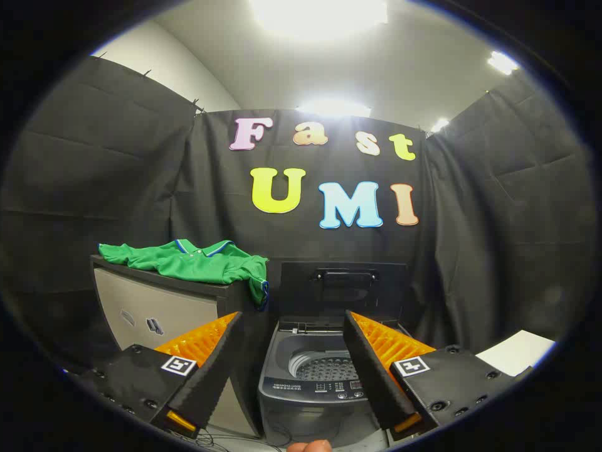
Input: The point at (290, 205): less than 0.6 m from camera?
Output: No.
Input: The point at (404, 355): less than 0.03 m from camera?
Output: No.
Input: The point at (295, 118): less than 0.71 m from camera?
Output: No.
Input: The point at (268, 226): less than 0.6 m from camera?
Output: No.
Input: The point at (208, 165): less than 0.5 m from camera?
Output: No.
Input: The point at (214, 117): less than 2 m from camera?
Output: Yes.
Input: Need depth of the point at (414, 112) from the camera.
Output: About 2.074 m.
